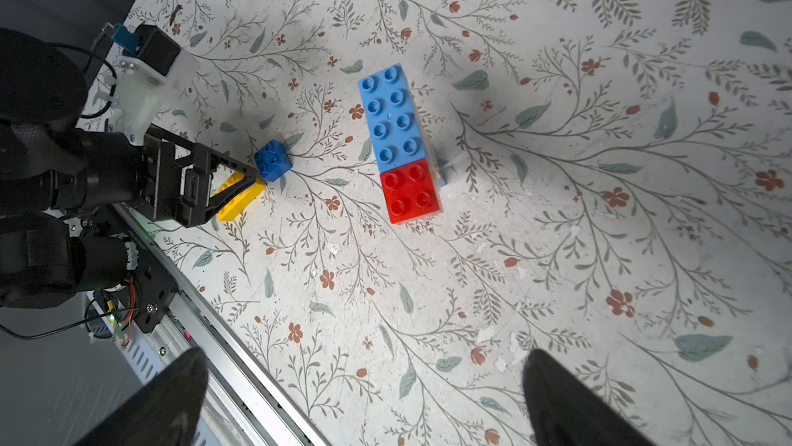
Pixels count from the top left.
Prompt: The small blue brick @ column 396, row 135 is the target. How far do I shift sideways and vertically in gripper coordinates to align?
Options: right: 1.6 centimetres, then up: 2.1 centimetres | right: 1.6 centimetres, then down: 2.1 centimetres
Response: right: 1.6 centimetres, then up: 2.1 centimetres

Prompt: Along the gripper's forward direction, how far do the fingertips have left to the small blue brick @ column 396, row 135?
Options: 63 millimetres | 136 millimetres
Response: 136 millimetres

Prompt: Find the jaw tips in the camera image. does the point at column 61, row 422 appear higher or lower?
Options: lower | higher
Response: lower

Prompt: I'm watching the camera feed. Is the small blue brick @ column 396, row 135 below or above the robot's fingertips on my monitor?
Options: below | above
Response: above

